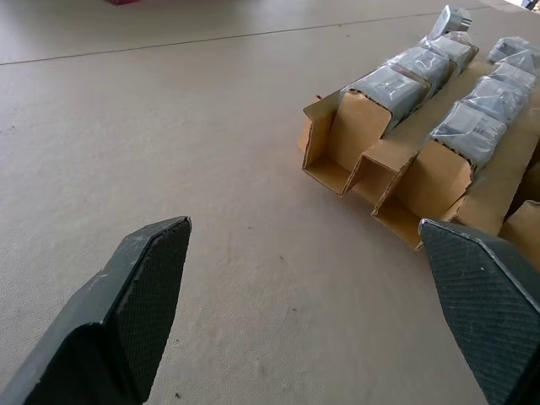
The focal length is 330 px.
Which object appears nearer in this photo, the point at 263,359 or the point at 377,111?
the point at 263,359

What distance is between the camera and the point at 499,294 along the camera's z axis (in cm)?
6.7

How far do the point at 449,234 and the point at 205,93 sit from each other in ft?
0.556

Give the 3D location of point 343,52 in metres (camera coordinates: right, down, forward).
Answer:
(0.063, -0.132, 0.293)

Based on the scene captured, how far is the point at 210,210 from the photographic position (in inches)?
6.02

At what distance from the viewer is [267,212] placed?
159 mm

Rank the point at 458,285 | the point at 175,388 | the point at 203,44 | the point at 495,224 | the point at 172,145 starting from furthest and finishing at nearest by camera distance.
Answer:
the point at 203,44 → the point at 172,145 → the point at 495,224 → the point at 175,388 → the point at 458,285

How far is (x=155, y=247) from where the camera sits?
0.075 metres

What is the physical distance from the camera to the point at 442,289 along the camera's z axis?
0.281 feet

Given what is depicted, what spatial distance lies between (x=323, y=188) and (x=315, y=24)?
0.707 feet

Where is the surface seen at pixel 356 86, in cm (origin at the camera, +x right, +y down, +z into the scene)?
(4.0, -5.6, 16.1)

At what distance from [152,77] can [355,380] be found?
7.84 inches

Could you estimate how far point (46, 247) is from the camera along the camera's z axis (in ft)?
0.411

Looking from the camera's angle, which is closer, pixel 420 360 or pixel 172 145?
pixel 420 360

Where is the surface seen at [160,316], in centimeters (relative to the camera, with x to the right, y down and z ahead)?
(-2.6, 2.7, 7.6)

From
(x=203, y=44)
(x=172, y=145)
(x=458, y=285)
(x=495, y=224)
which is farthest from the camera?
(x=203, y=44)

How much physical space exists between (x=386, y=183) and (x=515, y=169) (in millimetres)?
64

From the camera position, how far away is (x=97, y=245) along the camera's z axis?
130 millimetres

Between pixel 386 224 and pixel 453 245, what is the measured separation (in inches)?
2.88

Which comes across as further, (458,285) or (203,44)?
(203,44)

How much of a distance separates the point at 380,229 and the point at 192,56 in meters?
0.173

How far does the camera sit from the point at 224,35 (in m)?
0.264

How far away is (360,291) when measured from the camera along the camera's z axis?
0.142 meters
